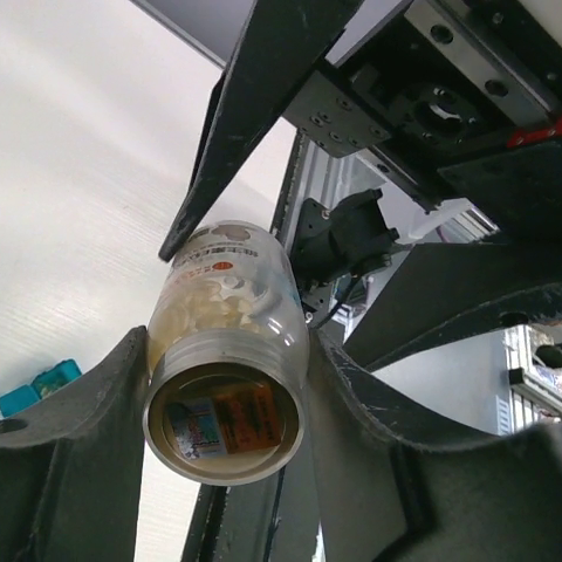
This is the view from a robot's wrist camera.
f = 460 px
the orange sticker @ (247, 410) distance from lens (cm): 11.1
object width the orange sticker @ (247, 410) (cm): 1.4
